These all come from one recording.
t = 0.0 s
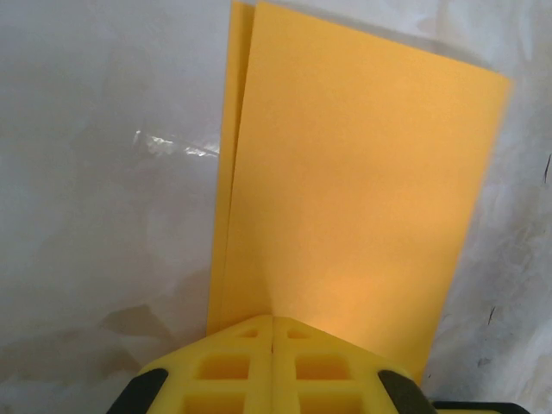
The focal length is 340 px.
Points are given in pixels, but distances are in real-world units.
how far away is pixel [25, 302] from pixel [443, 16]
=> approx. 125 mm
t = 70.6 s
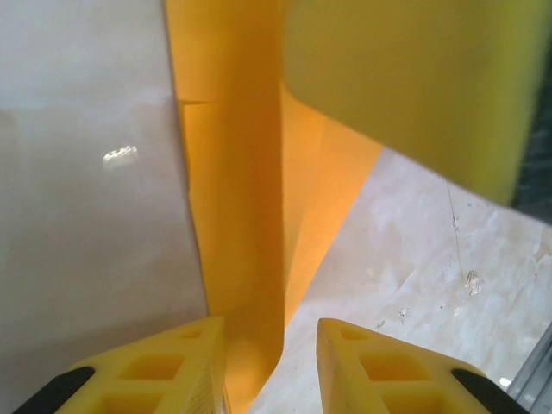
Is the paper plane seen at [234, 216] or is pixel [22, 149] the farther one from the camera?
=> the paper plane seen at [234, 216]
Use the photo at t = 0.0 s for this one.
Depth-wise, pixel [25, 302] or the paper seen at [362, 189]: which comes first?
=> pixel [25, 302]
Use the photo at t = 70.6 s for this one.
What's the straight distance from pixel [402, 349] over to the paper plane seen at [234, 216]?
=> approx. 54 mm
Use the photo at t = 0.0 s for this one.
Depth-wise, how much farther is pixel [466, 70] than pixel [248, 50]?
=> approx. 35 mm
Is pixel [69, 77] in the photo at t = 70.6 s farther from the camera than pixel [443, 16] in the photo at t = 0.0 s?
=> no
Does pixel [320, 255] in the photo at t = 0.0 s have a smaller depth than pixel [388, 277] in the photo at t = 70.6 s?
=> yes
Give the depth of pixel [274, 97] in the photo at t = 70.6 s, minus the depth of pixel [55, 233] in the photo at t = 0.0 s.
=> 30 mm
